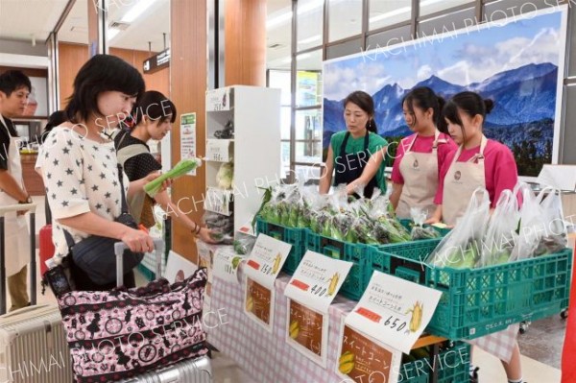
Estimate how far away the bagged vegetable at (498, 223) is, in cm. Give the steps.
Endpoints: (511, 191), (492, 265)
Real span: about 24.9 cm
Span in the image = sqrt((511 - 492)^2 + (265 - 191)^2) = 76 px
Focal length: about 480 px
Distance = focal length * real span / span in the image = 480 * 24.9 / 76 = 157.3 cm
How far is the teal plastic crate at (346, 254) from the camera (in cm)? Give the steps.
Endpoints: (305, 248), (371, 265)
Real span: about 24.1 cm
Span in the image = sqrt((371 - 305)^2 + (265 - 248)^2) = 68 px
Distance = focal length * real span / span in the image = 480 * 24.1 / 68 = 170.1 cm
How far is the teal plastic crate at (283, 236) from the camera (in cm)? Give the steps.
Endpoints: (258, 219), (291, 274)
Real span: about 27.2 cm
Span in the image = sqrt((291 - 258)^2 + (274 - 219)^2) = 64 px
Distance = focal length * real span / span in the image = 480 * 27.2 / 64 = 204.0 cm
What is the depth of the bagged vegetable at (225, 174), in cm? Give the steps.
Endpoints: (225, 162), (225, 189)
Real span: about 17.9 cm
Span in the image = 189 - 162 = 27 px
Distance = focal length * real span / span in the image = 480 * 17.9 / 27 = 318.2 cm
